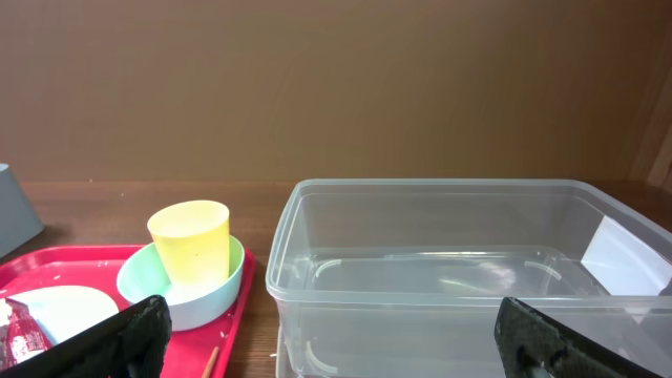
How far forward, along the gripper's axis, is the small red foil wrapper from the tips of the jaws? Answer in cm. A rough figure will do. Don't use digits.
Thirteen centimetres.
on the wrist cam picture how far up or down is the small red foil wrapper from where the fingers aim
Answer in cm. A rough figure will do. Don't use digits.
Down: sixteen centimetres.
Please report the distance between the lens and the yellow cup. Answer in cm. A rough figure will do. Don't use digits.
Thirty-three centimetres.
